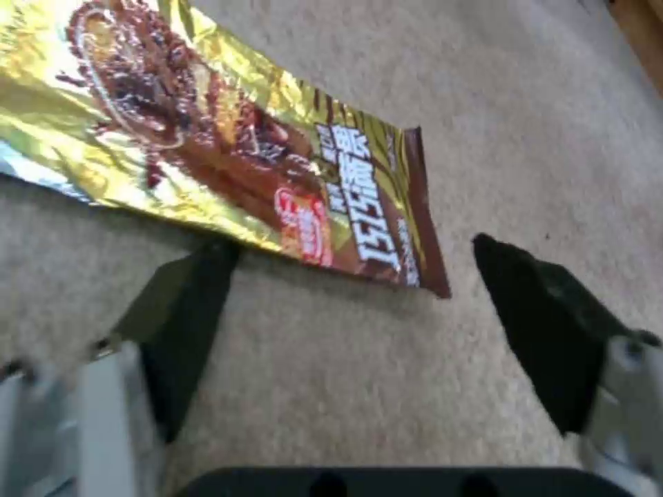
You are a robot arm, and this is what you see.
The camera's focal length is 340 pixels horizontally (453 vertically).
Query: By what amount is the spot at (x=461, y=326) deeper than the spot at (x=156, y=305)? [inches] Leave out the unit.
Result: 2.7
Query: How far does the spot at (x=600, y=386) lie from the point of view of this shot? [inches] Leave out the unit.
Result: 3.2
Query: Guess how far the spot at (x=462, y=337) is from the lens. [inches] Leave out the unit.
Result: 5.9
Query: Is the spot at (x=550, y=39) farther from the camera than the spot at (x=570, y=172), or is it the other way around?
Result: spot at (x=550, y=39)
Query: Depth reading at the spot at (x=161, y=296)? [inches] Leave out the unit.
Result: 3.4
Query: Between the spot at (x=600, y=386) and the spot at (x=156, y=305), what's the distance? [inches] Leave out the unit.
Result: 4.4
